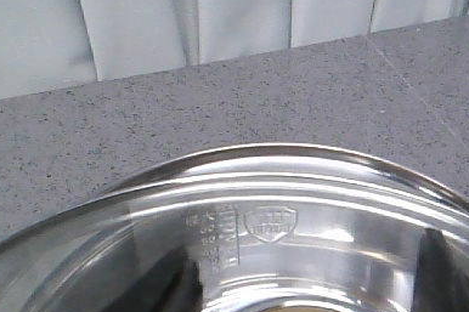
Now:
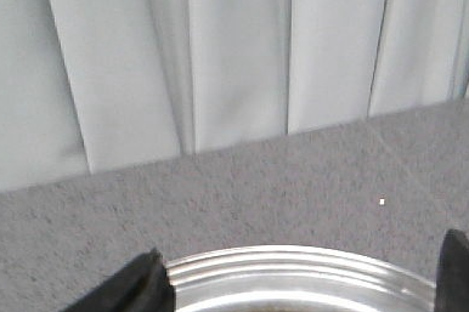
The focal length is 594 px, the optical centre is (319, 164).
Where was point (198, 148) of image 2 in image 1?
[203, 59]
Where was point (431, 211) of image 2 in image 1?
[430, 120]
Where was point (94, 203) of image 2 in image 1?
[103, 108]
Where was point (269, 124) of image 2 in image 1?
[272, 38]
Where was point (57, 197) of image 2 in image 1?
[67, 102]
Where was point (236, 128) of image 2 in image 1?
[239, 40]
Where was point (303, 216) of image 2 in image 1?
[305, 124]
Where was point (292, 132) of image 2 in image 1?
[295, 46]
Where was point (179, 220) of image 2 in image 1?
[186, 125]
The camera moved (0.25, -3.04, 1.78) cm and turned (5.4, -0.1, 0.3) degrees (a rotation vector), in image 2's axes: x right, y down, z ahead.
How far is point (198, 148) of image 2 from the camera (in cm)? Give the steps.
Same point in image 1: (203, 59)
Lens distortion: small
Without the rotation = (203, 59) rotated by (-5.4, 0.1, -0.3) degrees = (205, 117)
Disparity in y = 117 - 148 = -31 px
Pixels from centre = 117 - 164 = -47 px
Depth = (focal length × move down - pixels from centre × move ahead) / disparity = (594 × (-3.04) - (-47) × 1.78) / (-31) = (-1805.76 - (-83.66)) / (-31) = -1722.1 / (-31) = 55.6 cm
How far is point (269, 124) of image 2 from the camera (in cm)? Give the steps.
Same point in image 1: (272, 38)
Lens distortion: small
Without the rotation = (272, 38) rotated by (-5.4, 0.1, -0.3) degrees = (273, 96)
Disparity in y = 96 - 124 = -28 px
Pixels from centre = 96 - 164 = -68 px
Depth = (focal length × move down - pixels from centre × move ahead) / disparity = (594 × (-3.04) - (-68) × 1.78) / (-28) = (-1805.76 - (-121.04)) / (-28) = -1684.72 / (-28) = 60.2 cm
